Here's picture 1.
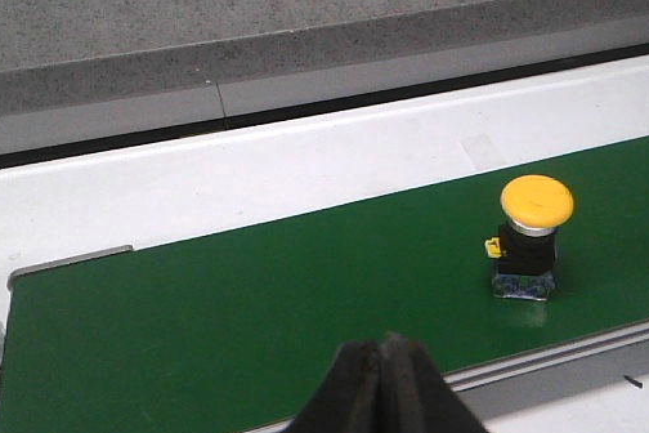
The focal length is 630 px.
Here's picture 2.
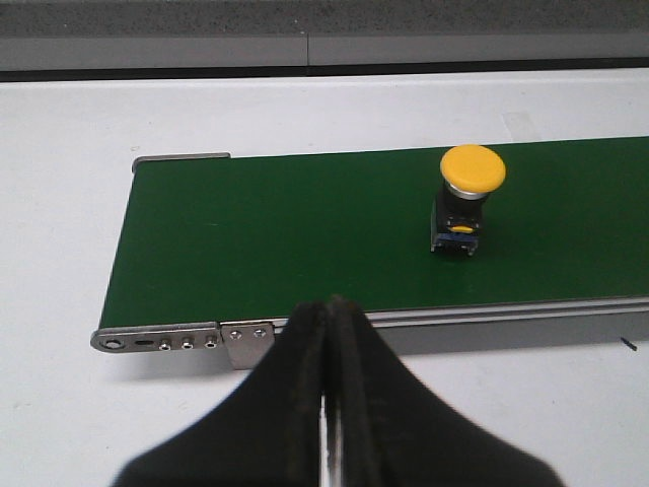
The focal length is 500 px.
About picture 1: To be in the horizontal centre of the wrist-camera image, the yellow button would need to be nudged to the left.
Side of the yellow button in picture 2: right.
